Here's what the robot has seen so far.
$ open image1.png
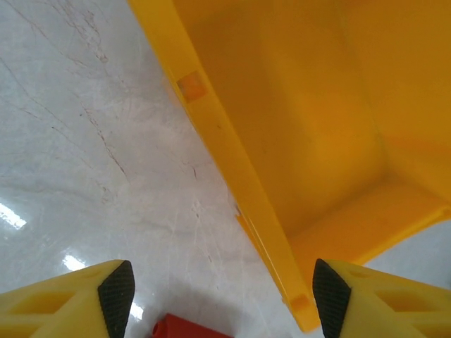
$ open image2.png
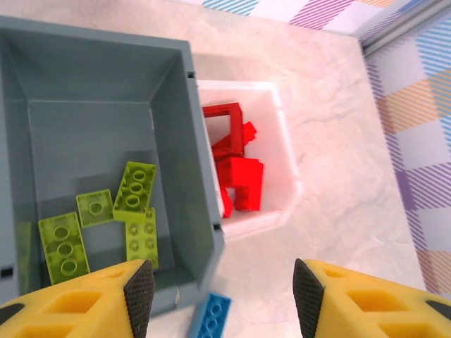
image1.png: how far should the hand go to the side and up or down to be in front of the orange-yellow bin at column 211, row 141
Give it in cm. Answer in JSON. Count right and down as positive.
{"right_cm": -0.4, "down_cm": -4.4}
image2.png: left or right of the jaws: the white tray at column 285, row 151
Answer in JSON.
{"answer": "right"}
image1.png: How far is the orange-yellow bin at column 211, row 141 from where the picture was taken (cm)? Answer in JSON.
{"answer_cm": 8.1}
